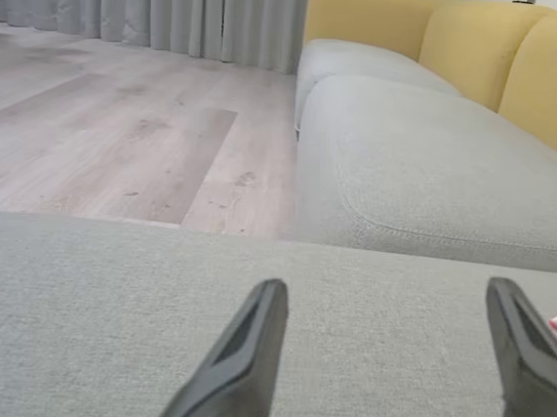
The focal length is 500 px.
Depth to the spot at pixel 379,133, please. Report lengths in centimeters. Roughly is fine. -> Approximately 85 centimeters.
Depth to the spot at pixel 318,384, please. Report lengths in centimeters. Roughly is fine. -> Approximately 24 centimeters.
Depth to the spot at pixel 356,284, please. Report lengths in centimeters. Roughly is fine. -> Approximately 35 centimeters.
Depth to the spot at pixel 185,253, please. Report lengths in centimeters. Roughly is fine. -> Approximately 38 centimeters.
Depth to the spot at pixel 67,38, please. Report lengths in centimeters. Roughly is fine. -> Approximately 340 centimeters.
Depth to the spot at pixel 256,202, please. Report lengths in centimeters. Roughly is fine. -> Approximately 144 centimeters.
